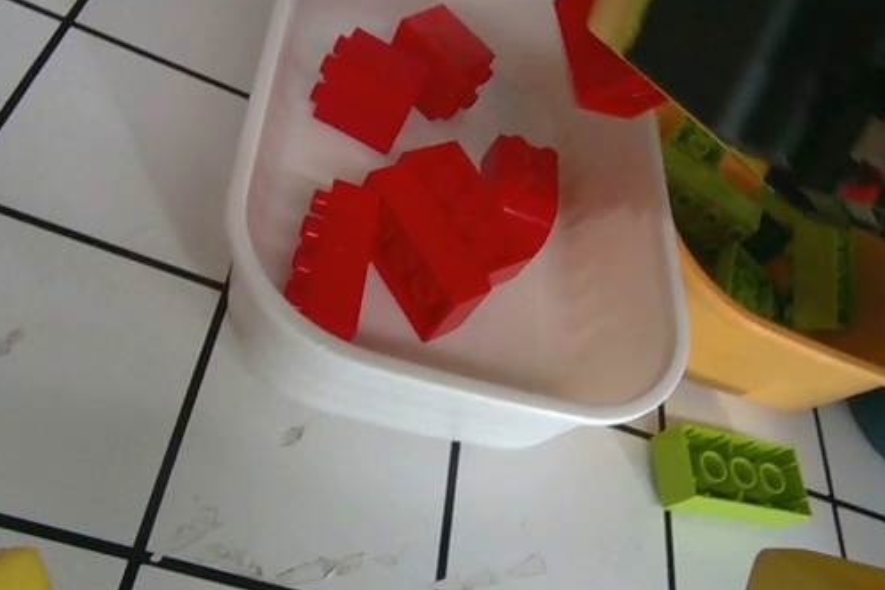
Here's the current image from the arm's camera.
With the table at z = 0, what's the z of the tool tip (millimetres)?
I'd estimate 138 mm.
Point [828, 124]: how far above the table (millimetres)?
Its height is 156 mm.
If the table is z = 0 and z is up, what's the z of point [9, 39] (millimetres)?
Its height is 0 mm.
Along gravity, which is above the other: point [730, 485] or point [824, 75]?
It's point [824, 75].
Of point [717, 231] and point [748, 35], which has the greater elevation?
It's point [748, 35].
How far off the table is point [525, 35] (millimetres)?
It's 34 mm up.
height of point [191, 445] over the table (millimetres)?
It's 0 mm up.
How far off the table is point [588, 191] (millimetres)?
Its height is 30 mm.
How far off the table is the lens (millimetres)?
It's 229 mm up.
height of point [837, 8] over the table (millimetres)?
Its height is 172 mm.
